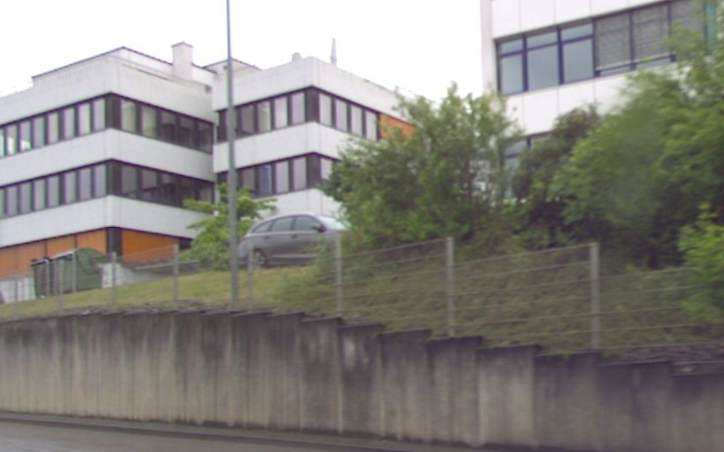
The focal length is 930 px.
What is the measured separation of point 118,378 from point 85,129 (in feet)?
108

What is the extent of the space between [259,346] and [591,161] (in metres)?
6.44

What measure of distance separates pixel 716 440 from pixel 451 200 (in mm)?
8907

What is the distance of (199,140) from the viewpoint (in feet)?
178

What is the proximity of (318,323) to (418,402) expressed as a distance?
2555 millimetres

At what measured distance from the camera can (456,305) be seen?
1346cm

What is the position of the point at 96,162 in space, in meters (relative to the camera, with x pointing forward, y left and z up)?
(48.93, 12.43, 2.79)

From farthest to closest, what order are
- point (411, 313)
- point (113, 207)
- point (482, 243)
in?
point (113, 207), point (482, 243), point (411, 313)

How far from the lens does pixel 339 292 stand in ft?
53.2

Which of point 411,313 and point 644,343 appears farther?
point 411,313

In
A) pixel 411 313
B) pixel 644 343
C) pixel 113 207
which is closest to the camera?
pixel 644 343

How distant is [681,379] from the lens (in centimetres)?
929

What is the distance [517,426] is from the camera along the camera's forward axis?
11.1 m

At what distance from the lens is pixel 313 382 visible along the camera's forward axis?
47.7 feet

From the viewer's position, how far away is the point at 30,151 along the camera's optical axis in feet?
173

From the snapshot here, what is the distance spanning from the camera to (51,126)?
2069 inches

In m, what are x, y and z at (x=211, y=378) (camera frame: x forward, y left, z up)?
(16.90, 2.56, -2.63)

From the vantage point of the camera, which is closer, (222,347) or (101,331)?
(222,347)

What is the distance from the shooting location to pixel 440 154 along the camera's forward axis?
17.0 metres

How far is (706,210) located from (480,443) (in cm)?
414

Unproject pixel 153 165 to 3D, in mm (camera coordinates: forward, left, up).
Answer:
(50117, 10074, 2792)

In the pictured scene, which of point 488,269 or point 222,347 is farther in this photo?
point 222,347

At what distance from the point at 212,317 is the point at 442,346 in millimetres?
5896
